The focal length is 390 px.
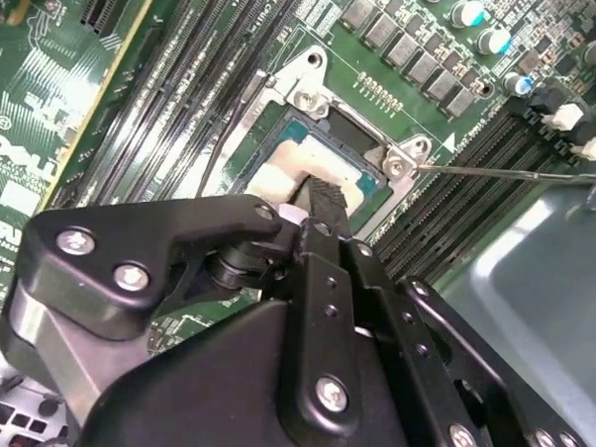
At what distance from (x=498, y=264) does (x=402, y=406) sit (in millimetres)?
135

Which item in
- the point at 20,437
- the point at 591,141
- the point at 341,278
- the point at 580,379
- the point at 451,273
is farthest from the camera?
the point at 20,437

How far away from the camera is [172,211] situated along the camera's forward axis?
0.094 meters

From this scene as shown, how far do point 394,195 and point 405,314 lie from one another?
83 mm

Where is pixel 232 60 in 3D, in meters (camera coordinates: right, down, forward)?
(-0.024, -0.060, 0.144)

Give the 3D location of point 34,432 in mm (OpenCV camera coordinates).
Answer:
(-158, 125, 229)

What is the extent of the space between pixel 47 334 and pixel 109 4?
0.109m

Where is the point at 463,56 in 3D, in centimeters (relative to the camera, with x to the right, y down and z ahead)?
(6.4, -6.4, 15.0)

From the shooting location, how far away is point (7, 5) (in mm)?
117

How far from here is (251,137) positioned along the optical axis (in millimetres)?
157

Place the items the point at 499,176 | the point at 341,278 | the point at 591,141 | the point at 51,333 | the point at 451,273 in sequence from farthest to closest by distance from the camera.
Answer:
the point at 451,273, the point at 499,176, the point at 591,141, the point at 341,278, the point at 51,333

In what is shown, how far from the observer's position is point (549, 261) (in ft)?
0.548

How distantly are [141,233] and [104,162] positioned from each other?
0.091 meters

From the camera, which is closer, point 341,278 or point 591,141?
point 341,278

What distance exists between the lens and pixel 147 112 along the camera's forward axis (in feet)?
0.488

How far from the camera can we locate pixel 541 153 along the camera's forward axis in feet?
0.553

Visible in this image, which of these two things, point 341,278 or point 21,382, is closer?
point 341,278

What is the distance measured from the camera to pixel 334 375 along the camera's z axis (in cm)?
6.8

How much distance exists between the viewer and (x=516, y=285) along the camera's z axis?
0.174m

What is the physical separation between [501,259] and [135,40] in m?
0.178

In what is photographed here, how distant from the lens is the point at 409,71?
5.69 inches

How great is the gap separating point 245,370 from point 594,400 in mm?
124

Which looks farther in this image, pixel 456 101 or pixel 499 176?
pixel 499 176
